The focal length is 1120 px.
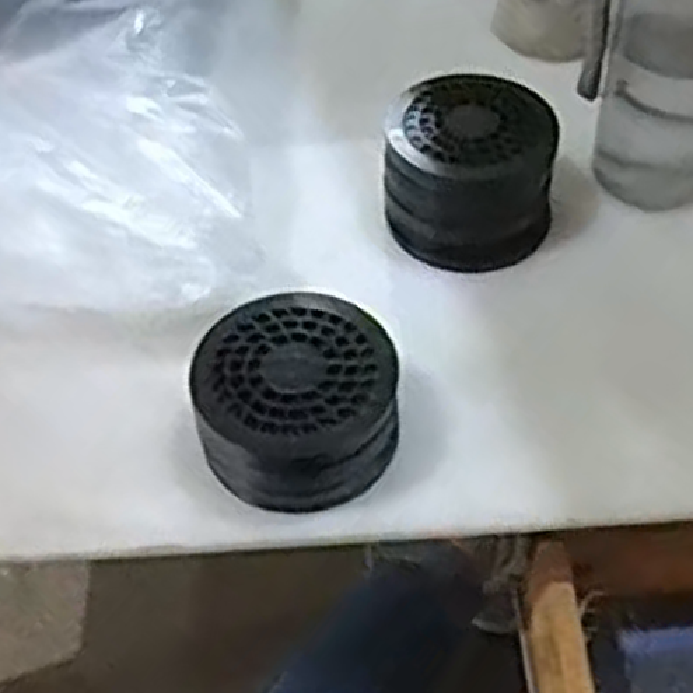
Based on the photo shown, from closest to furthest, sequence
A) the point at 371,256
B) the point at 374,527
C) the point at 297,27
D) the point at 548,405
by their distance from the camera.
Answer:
1. the point at 374,527
2. the point at 548,405
3. the point at 371,256
4. the point at 297,27

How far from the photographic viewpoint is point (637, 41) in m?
0.615

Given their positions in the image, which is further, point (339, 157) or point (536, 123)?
point (339, 157)

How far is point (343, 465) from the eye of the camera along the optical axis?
20.62 inches

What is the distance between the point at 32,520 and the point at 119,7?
0.328 metres

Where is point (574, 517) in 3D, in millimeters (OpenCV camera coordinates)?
(112, 83, 549)

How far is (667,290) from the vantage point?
2.091ft

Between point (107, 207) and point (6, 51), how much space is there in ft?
0.711

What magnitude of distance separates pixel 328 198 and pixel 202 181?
0.094 m

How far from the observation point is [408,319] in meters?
0.626

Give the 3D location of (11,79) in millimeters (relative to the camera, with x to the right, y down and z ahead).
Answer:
(-213, -170, 707)

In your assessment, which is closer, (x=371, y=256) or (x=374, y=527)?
(x=374, y=527)

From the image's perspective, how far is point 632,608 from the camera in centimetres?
65.3

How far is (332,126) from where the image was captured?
757mm

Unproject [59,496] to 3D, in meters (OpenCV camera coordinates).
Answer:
(-0.139, 0.072, 0.546)

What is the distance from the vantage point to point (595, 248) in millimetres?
661

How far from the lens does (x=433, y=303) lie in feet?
2.084

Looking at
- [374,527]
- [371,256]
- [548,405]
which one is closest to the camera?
[374,527]

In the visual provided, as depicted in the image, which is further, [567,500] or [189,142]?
[189,142]

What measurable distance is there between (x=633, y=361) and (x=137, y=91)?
326mm

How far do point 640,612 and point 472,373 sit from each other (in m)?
0.181

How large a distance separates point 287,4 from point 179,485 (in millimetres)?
425

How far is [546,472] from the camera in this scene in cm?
56.3
